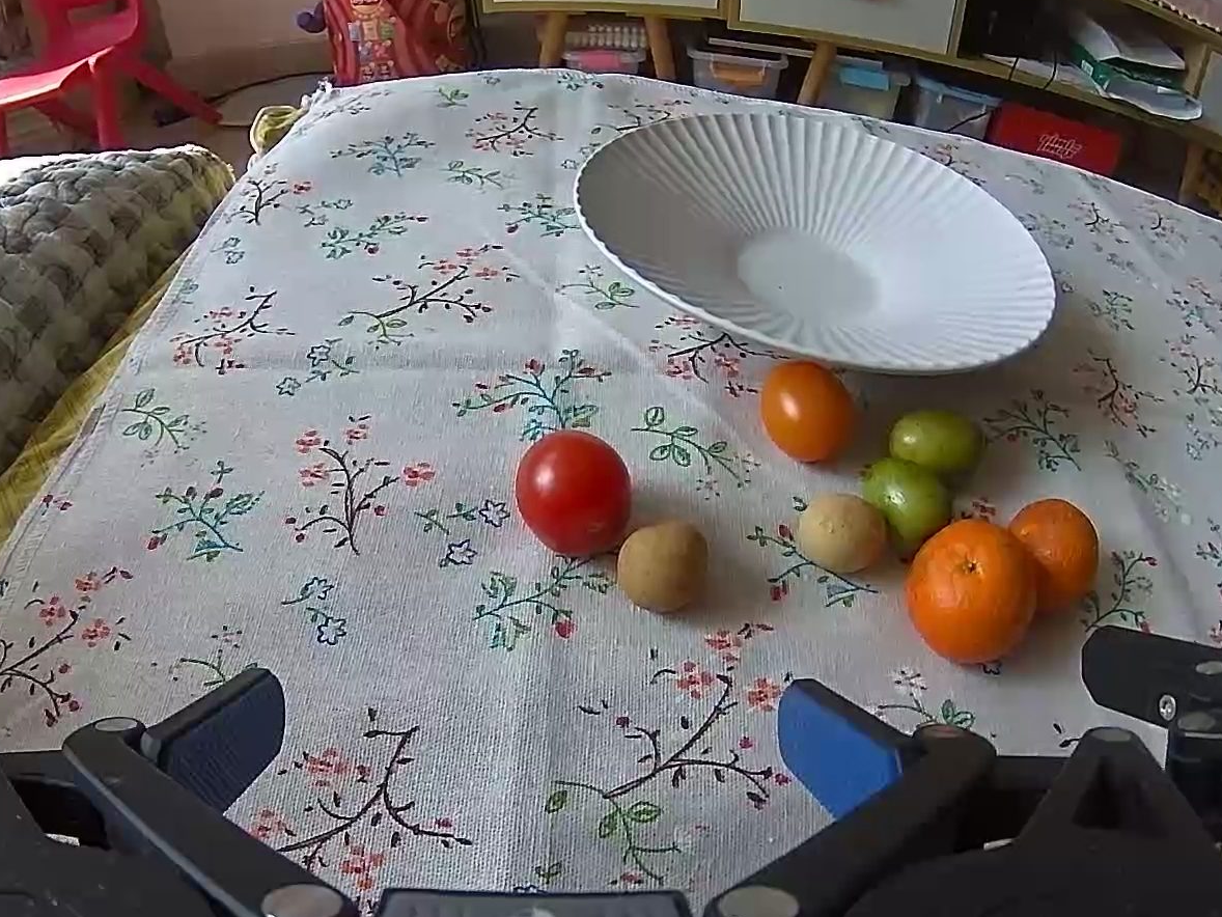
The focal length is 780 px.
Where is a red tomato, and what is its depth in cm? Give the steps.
Pixel: (572, 492)
Endpoints: (562, 555), (585, 433)
Size in the image = √((585 − 562)² + (555 − 433)²) = 124 px
Real size ≈ 3.5 cm
Distance from the camera = focal length × real size / size in the image = 780 × 3.5 / 124 = 22.0 cm
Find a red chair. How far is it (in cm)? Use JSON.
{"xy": [77, 22], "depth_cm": 104.8}
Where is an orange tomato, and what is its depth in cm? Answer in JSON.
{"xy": [807, 410], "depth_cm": 24.2}
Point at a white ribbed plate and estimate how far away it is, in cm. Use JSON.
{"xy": [700, 207], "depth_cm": 33.0}
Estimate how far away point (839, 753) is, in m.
0.109
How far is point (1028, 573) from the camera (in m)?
0.184
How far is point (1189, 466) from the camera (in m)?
0.250
